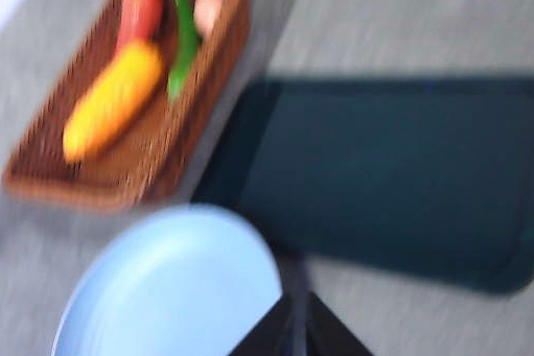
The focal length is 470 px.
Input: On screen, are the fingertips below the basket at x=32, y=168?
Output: Yes
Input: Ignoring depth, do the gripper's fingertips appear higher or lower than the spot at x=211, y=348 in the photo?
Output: Higher
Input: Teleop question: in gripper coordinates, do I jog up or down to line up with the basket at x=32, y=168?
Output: Down
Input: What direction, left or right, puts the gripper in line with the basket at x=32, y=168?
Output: Left
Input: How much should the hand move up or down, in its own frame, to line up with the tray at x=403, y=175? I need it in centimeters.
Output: Down 3.6 cm
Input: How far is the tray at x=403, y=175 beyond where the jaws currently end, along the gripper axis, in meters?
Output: Around 0.209 m
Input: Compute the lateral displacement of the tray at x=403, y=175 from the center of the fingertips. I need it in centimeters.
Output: Right 7.5 cm
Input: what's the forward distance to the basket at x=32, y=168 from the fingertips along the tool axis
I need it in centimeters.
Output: Around 34.2 cm
